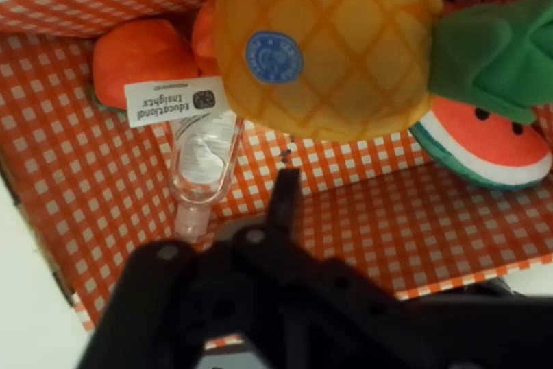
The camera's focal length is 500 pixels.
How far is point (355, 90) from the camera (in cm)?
18.5
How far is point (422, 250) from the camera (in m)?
0.24
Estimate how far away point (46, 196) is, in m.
0.22
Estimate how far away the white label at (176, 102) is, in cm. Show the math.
True span ≈ 1.8 cm
Endpoints: (173, 80), (179, 118)
Span in the image = √((179 − 173)² + (118 − 80)²) = 38 px
Distance from the camera = focal length × true span / span in the image = 500 × 1.8 / 38 = 23.7 cm
